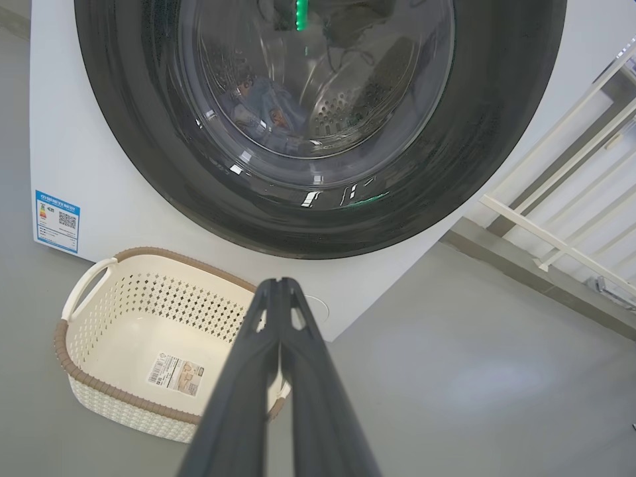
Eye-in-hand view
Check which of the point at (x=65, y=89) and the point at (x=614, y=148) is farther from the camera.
point at (x=614, y=148)
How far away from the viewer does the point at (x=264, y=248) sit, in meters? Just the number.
0.423
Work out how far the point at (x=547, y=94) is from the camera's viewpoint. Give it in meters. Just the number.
0.359
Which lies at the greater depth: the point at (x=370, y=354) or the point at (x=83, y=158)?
point at (x=370, y=354)
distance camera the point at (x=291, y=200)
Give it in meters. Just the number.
0.406
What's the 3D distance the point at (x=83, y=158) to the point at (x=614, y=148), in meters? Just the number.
1.583
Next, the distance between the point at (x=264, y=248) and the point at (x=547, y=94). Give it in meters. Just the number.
0.369
